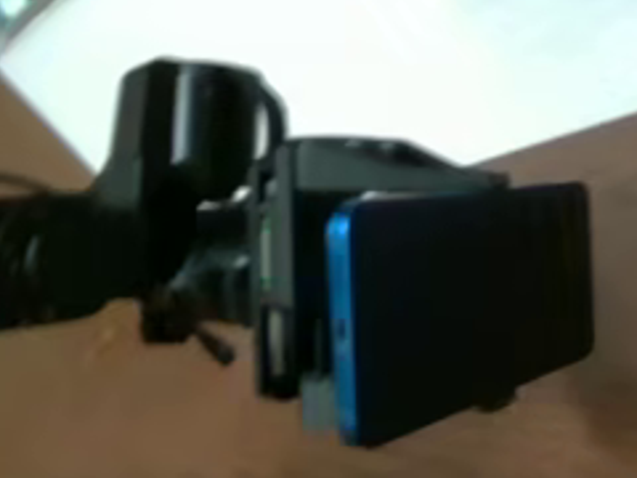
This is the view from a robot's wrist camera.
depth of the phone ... 27.7 cm.
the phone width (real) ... 6.9 cm.
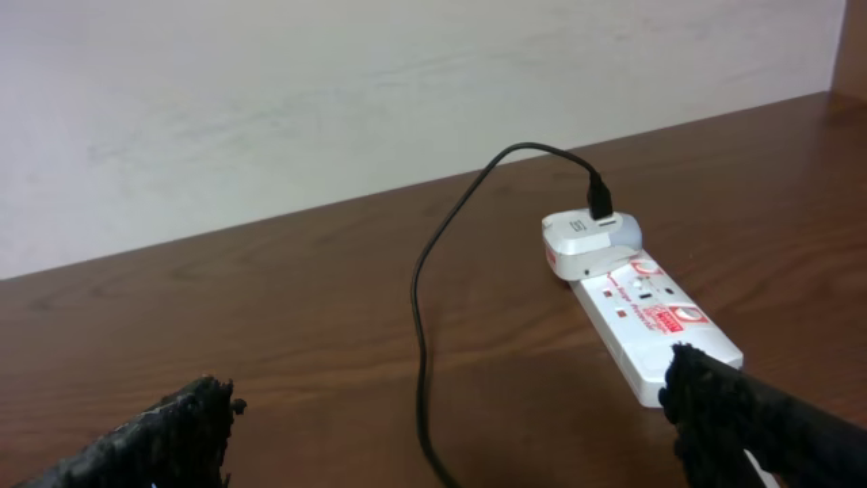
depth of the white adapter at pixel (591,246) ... 32.7 cm.
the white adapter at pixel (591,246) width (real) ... 7.0 cm.
